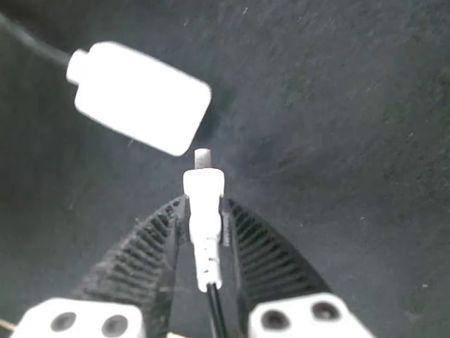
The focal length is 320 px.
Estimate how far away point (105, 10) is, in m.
0.133
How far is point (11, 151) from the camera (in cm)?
15.4
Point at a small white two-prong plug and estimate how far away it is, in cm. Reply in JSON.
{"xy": [204, 184], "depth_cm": 12.6}
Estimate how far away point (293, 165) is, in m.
0.157
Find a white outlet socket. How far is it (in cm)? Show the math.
Pixel: (140, 99)
Opposite edges: (25, 45), (200, 123)
Size in pixels = √((200 − 25)² + (123 − 45)²) = 192 px
Real size ≈ 8.3 cm
Distance = focal length × real size / size in pixels = 320 × 8.3 / 192 = 13.8 cm
